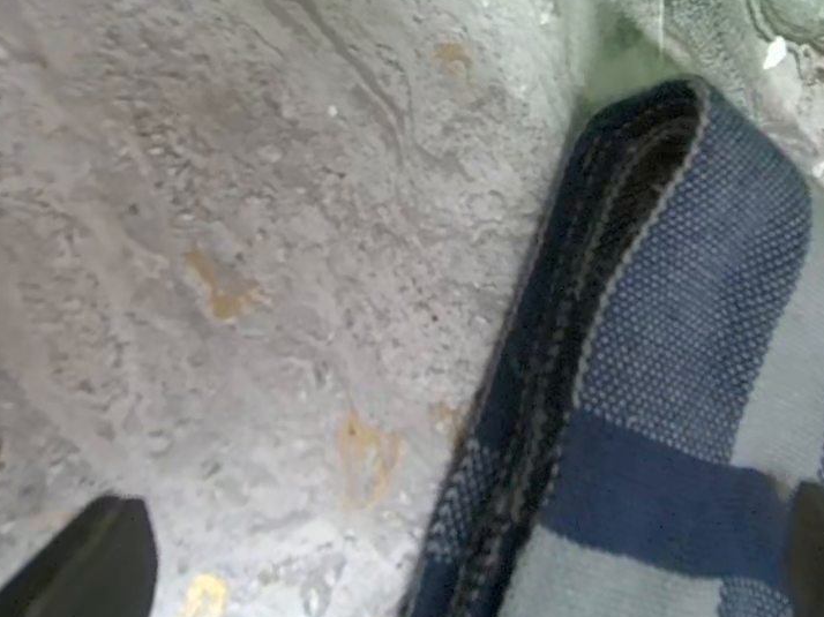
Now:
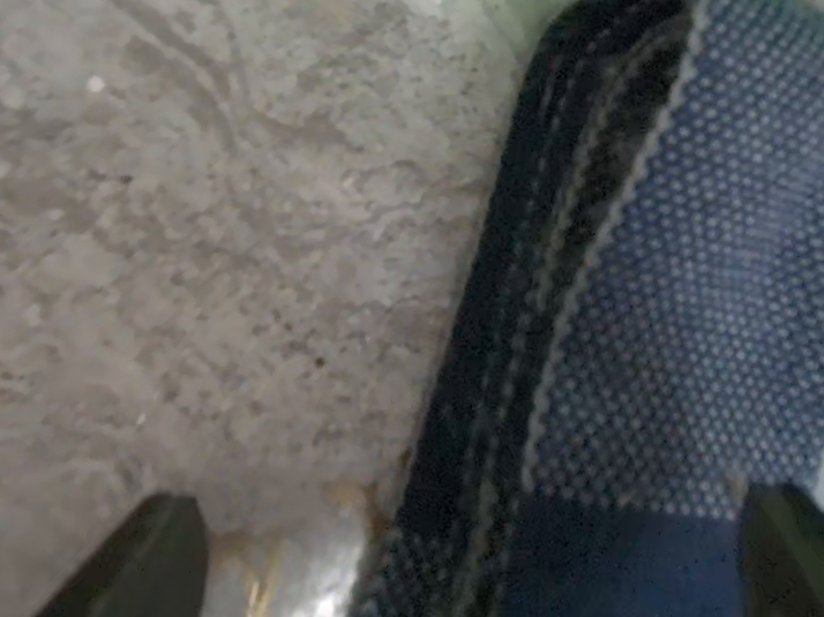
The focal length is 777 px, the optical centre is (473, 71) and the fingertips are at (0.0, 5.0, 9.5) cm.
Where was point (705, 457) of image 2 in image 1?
[674, 407]
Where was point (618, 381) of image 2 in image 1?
[630, 343]
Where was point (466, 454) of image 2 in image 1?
[522, 393]
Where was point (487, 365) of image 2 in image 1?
[537, 334]
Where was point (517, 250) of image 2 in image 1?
[561, 260]
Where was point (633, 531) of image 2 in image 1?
[632, 446]
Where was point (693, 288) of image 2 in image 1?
[677, 290]
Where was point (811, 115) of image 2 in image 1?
[752, 190]
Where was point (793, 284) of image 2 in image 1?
[730, 301]
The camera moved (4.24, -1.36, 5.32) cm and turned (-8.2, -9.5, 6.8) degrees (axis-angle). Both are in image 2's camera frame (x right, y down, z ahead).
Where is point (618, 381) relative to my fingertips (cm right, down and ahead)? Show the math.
Match in image 1: (630, 343)
Lens distortion: small
With the camera's turn undone = (630, 343) rotated by (8.2, 9.5, -6.8) degrees = (787, 206)
Disparity in y = 206 − 381 = -175 px
Pixels from centre = 206 − 71 = 135 px
Depth = (focal length × move down − pixels from centre × move ahead) / disparity = (777 × (-1.36) − 135 × 5.32) / (-175) = (-1056.72 − 718.2) / (-175) = -1774.92 / (-175) = 10.1 cm
Right of the camera ≈ 1.9 cm
Down from the camera ≈ 3.8 cm
From the fingertips = (right, down, depth) − fingertips = (1.9, 3.8, 10.1) − (0.0, 5.0, 9.5) = (1.9, -1.2, 0.6) cm
Is that point where the fingertips would close? maybe
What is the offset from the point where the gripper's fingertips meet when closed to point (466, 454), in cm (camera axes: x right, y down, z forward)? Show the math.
Match in image 1: (522, 393)
Lens distortion: small
With the camera's turn undone = (522, 393) rotated by (8.2, 9.5, -6.8) degrees = (679, 261)
Disparity in x = 679 − 466 = 213 px
Pixels from centre = 679 − 473 = 206 px
Depth = (focal length × move right − pixels from centre × move ahead) / disparity = (777 × 4.24 − 206 × 5.32) / 213 = (3294.48 − 1095.92) / 213 = 2198.56 / 213 = 10.3 cm
Right of the camera ≈ -0.1 cm
Down from the camera ≈ 4.8 cm
From the fingertips = (right, down, depth) − fingertips = (-0.1, 4.8, 10.3) − (0.0, 5.0, 9.5) = (-0.1, -0.2, 0.8) cm
Is that point where the fingertips would close? maybe
